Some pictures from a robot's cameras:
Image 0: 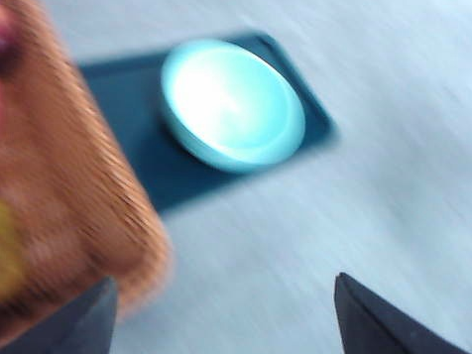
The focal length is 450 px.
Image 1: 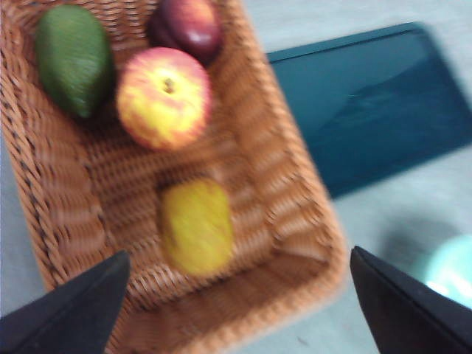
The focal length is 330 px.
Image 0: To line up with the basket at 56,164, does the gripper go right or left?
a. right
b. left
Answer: b.
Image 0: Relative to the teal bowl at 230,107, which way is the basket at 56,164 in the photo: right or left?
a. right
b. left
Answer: b.
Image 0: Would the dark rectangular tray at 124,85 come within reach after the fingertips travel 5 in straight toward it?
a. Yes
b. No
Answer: b.
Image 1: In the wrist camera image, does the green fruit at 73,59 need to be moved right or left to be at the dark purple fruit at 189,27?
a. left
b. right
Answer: b.
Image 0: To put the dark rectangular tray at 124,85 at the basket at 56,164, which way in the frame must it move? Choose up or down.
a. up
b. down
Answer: b.
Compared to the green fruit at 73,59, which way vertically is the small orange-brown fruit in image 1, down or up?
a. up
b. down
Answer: b.
